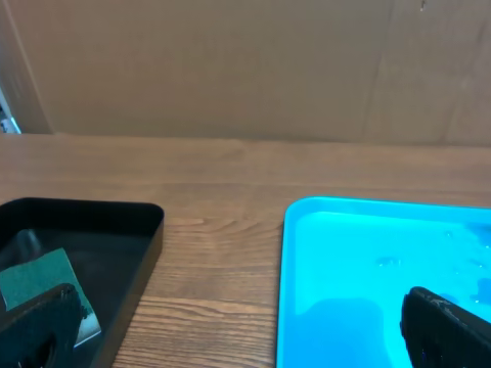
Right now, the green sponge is 26.4 cm from the gripper tips.
